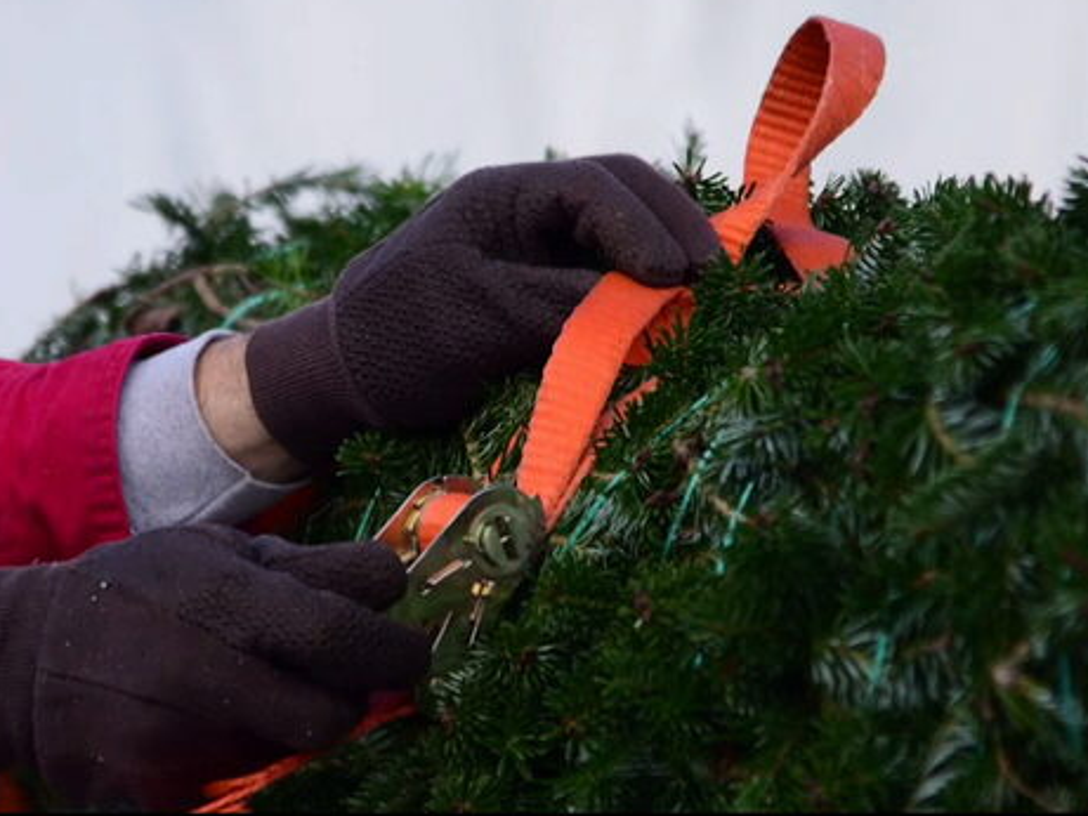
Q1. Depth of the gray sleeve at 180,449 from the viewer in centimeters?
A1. 130.2cm

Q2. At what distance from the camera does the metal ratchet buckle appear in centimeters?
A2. 110.2cm

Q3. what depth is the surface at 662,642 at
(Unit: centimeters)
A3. 100.6cm

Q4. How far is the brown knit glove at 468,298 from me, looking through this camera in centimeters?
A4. 120.3cm

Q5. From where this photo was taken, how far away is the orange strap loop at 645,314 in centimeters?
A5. 116.1cm

